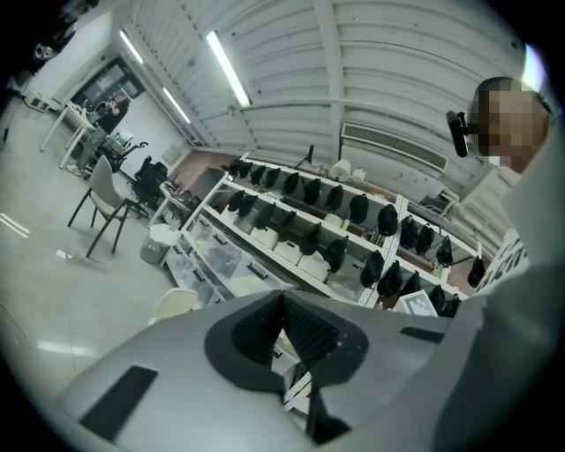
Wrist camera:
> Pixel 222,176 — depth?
2194 mm
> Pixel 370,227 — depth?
1252 mm
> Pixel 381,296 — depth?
698 mm
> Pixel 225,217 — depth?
1383 mm
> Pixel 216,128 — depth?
3104 mm
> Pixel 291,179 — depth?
1257 mm
